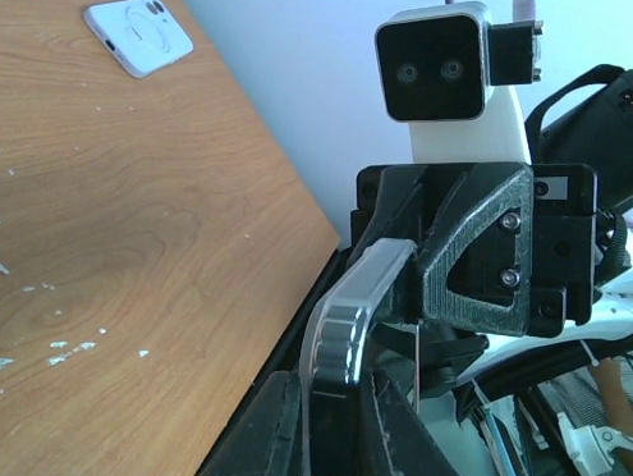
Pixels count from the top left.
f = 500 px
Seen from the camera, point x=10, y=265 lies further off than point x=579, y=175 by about 8.9 centimetres.
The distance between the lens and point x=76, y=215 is 33.9 centimetres.
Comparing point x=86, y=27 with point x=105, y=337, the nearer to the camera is point x=105, y=337.
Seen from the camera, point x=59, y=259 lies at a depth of 31.1 centimetres.
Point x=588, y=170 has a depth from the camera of 19.2 centimetres.
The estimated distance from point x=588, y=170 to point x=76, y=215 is 30.7 centimetres.
